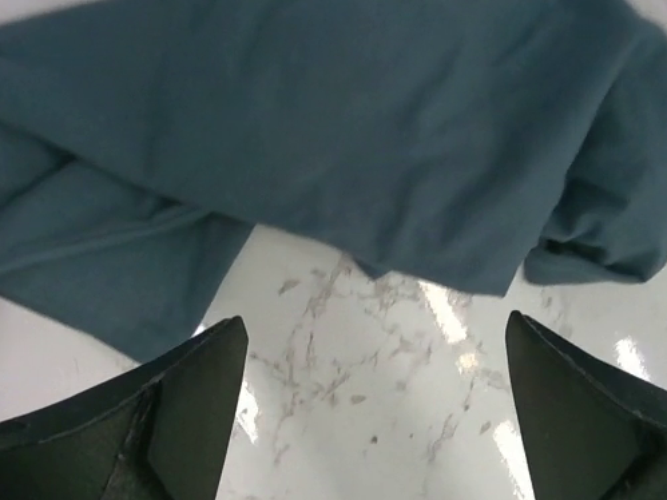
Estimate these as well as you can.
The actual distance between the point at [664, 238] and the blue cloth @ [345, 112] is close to 21.1cm.
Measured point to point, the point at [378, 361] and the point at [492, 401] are 9.8cm apart.
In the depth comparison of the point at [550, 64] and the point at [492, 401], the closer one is the point at [550, 64].
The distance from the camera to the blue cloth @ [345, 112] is 30.6cm.
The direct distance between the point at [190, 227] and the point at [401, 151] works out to 12.9cm.
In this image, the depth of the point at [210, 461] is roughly 12.0cm.
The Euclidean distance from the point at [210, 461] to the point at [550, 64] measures 28.7cm.
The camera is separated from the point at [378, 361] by 34.9cm.
